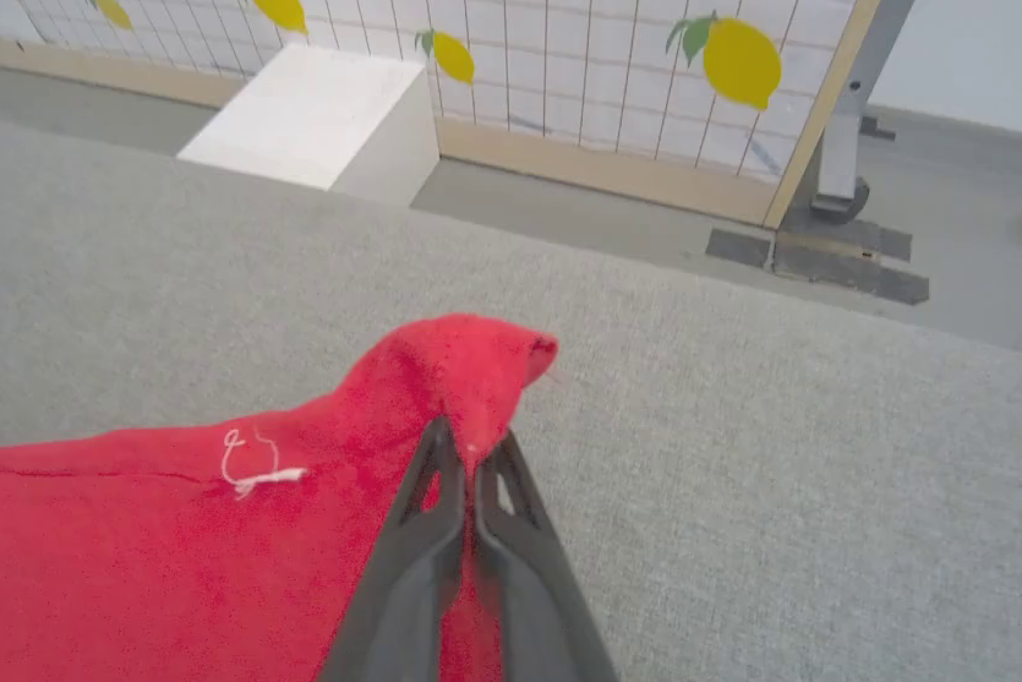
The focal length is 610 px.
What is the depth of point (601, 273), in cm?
29.3
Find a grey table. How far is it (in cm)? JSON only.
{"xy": [885, 527], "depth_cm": 20.9}
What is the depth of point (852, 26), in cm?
54.4
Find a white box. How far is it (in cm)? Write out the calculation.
Pixel: (311, 110)
Edges: (234, 96), (437, 140)
Size in the image = √((437 - 234)² + (140 - 96)²) = 208 px
Physical size ≈ 27.5 cm
Distance from the camera = focal length · physical size / size in the image = 610 · 27.5 / 208 = 80.6 cm
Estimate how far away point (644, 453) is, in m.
0.230
